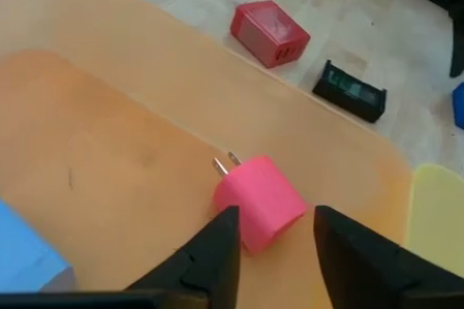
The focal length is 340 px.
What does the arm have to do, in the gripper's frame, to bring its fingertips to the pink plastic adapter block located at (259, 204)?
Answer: The hand-frame displacement from the fingertips to the pink plastic adapter block located at (259, 204) is 0.3 centimeters to the left, 2.4 centimeters down and 5.4 centimeters forward.
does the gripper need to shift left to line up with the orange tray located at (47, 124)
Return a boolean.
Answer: true
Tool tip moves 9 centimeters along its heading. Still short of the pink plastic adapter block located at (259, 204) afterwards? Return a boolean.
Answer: false
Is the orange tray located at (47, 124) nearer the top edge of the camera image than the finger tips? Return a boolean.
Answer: True.
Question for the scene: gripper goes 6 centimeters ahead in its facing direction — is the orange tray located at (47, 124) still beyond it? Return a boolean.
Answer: true
